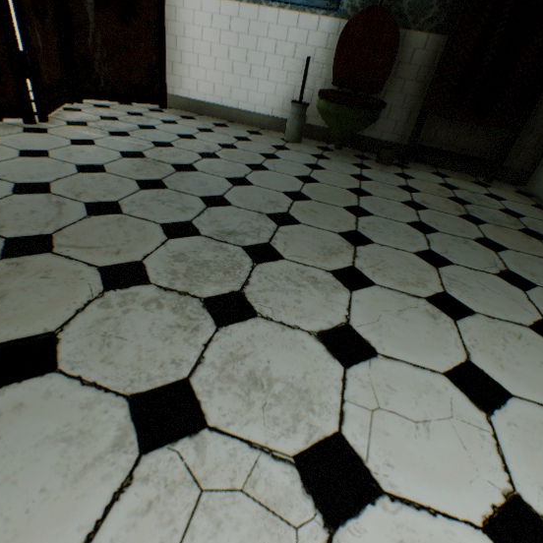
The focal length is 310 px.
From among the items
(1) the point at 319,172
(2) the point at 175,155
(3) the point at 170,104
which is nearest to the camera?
(2) the point at 175,155

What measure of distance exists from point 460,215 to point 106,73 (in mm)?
3774

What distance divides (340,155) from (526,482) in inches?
121

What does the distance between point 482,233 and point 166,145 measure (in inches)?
96.8

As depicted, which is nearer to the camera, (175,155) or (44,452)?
(44,452)

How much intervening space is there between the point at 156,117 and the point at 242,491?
3698 millimetres

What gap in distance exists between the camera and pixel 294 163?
2759mm

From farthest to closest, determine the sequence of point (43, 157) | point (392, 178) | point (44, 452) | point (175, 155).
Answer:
1. point (392, 178)
2. point (175, 155)
3. point (43, 157)
4. point (44, 452)

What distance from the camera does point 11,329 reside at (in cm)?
87

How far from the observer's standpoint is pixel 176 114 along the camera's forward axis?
12.2ft

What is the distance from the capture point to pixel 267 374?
892 millimetres

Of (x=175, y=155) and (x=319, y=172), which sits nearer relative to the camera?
(x=175, y=155)

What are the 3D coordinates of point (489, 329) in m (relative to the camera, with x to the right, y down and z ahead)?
(0.85, 0.22, 1.24)

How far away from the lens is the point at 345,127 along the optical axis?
2.88 metres

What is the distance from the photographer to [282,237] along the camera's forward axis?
158 cm

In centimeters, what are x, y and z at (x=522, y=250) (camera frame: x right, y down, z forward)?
(155, -13, 196)

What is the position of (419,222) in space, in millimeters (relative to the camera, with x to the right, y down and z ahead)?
(966, -319, 2061)

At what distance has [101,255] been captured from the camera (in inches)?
48.0

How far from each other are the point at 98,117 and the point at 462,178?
375 cm

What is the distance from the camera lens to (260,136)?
3.47m

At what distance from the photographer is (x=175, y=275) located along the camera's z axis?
119 centimetres

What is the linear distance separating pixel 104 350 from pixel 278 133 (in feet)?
11.5

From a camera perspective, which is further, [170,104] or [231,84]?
[170,104]
